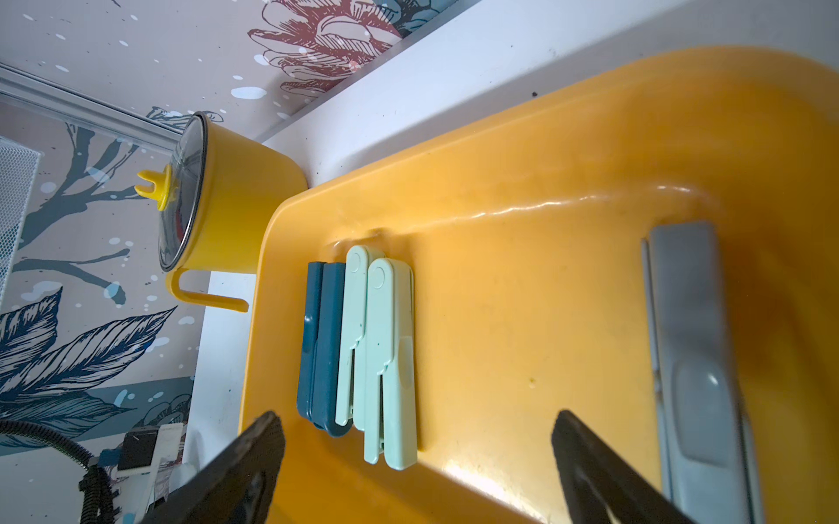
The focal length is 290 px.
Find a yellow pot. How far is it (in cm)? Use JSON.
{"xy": [225, 182], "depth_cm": 29.9}
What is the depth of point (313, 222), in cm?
27.8
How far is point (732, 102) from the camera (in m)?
0.094
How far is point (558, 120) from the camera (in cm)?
12.2
